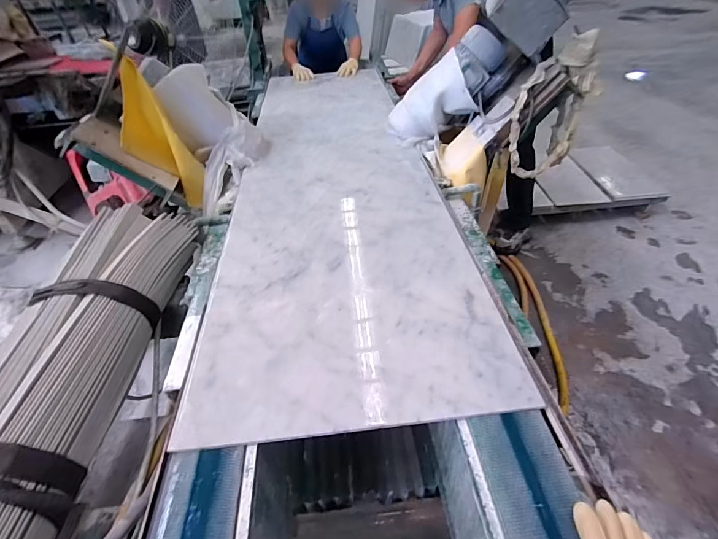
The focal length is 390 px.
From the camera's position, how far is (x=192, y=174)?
3.963 feet

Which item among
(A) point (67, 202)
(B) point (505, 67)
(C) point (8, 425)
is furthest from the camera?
(A) point (67, 202)

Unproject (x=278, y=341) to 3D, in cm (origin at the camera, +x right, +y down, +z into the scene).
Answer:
(-15.4, 13.6, 74.2)

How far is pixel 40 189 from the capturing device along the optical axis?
6.334 ft

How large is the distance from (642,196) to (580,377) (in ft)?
3.86

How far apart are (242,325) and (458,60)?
3.261ft

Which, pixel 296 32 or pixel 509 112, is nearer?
pixel 509 112

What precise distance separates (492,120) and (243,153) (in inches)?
30.77

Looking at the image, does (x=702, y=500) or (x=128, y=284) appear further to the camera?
(x=702, y=500)

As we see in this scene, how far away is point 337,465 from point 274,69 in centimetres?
192.1

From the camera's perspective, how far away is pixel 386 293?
0.81 m

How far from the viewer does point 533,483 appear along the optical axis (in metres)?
0.54

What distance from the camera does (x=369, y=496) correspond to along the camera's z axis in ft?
2.90

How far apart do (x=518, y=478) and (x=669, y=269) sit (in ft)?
5.80

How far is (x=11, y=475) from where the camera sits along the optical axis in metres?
0.63

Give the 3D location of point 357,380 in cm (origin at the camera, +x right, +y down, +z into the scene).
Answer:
(-0.3, 19.0, 66.8)

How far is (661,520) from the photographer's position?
3.575 feet

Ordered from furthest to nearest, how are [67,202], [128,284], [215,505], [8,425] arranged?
[67,202]
[128,284]
[8,425]
[215,505]

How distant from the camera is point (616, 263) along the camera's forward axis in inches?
72.42

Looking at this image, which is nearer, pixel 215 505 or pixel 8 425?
pixel 215 505

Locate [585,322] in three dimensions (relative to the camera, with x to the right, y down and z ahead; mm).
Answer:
(940, 220, 1614)

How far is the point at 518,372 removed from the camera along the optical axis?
2.160 feet

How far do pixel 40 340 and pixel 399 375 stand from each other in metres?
0.71
